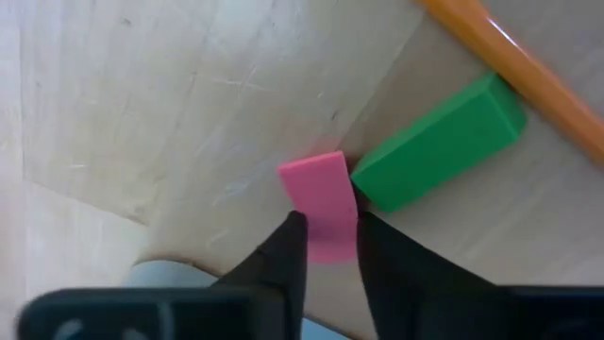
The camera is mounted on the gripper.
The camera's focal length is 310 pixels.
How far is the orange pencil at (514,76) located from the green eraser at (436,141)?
0.9 inches
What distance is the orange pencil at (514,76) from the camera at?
3.0 inches
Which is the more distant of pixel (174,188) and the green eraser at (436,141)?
pixel (174,188)
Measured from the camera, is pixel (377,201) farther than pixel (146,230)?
no
